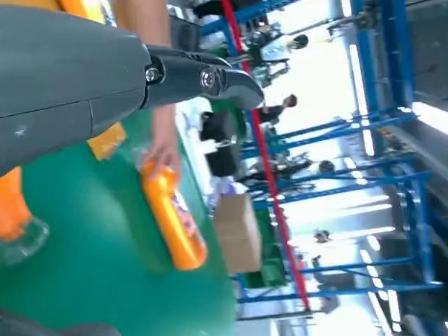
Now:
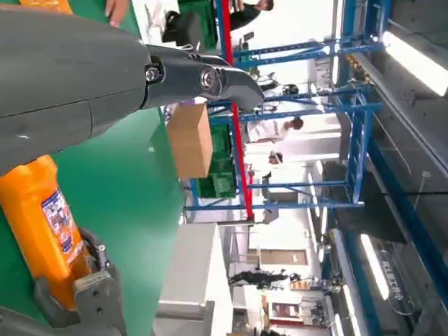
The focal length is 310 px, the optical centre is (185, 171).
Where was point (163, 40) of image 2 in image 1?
[201, 139]
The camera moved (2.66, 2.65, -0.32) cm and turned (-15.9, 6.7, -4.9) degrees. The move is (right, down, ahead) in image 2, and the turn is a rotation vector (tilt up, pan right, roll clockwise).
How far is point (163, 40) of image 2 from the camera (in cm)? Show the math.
Same point in image 1: (201, 139)
Lens distortion: small
Without the rotation = (201, 139) rotated by (15.9, -6.7, 4.9) degrees = (171, 47)
Disparity in x = 171 − 163 = 8 px, too small to triangulate
Depth by eye ≈ 98.8 cm
